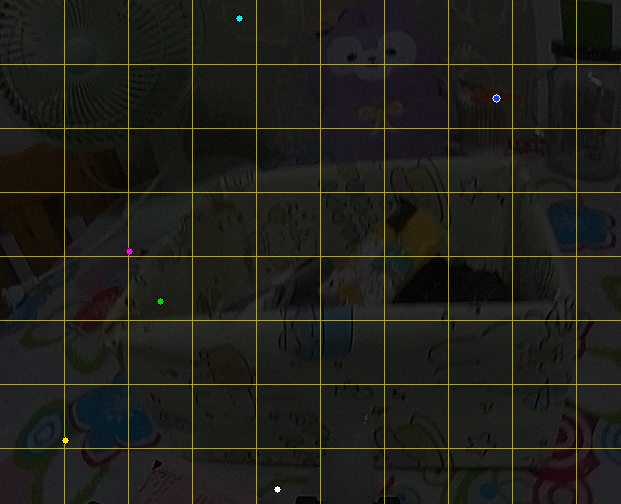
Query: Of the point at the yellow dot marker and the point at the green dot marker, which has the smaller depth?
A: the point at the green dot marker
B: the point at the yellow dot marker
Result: A
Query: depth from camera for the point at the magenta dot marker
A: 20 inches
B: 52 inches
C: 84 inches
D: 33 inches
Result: A
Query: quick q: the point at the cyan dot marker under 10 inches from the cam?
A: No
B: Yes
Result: A
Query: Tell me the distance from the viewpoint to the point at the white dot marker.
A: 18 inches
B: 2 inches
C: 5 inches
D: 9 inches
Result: D
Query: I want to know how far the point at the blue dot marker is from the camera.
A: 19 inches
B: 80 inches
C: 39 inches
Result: A
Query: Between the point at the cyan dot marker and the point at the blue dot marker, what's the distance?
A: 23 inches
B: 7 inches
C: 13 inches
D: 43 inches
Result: C
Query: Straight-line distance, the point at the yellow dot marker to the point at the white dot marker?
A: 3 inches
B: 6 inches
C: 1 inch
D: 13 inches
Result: B
